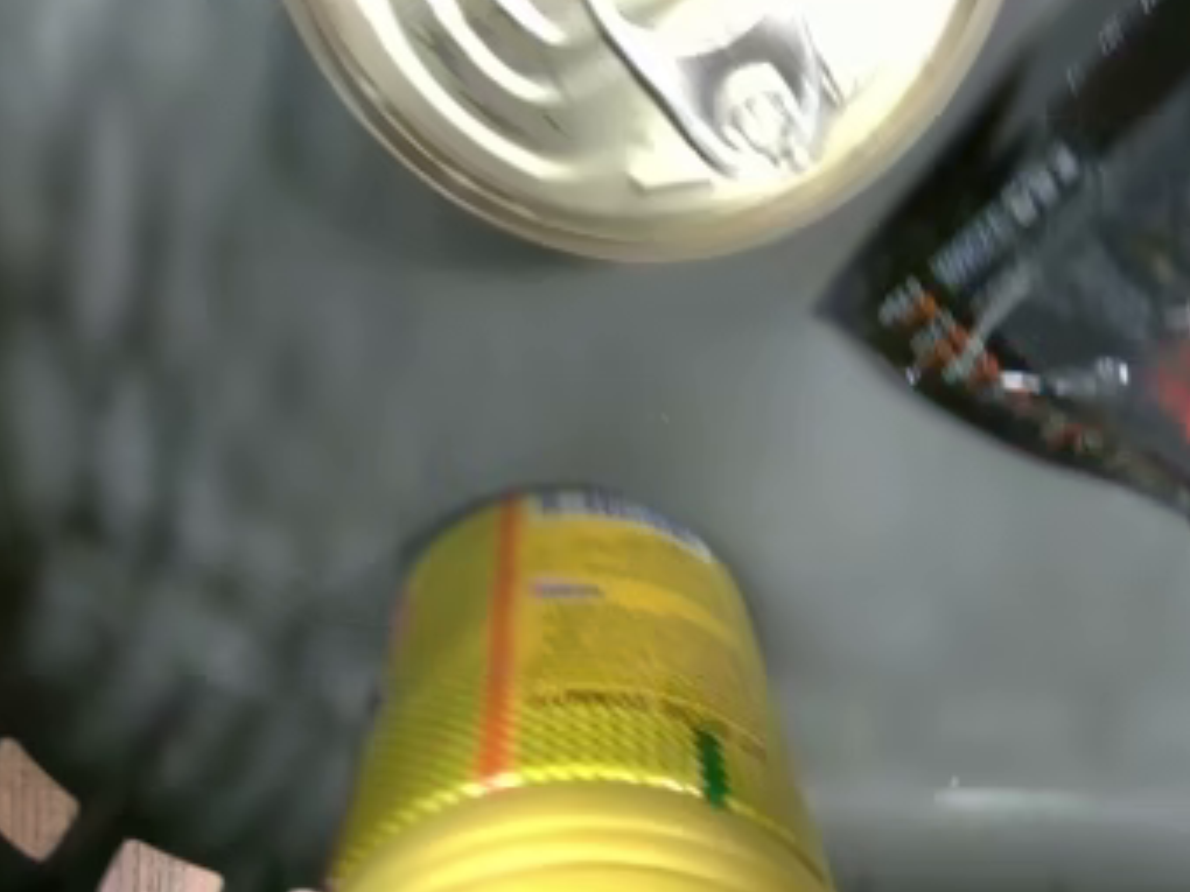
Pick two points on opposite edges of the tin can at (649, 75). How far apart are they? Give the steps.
True size ≈ 6.7 cm
Edge pixels: (330, 75), (960, 75)
Apparent size = 960 - 330 = 630 px
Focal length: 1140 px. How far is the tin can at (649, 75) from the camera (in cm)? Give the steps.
Depth = focal length · true size / apparent size = 1140 · 6.7 / 630 = 12.1 cm
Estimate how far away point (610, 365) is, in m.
0.17
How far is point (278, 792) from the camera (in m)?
0.19
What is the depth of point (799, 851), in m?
0.11
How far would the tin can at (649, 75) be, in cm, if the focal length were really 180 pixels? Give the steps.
Depth = focal length · true size / apparent size = 180 · 6.7 / 630 = 1.9 cm
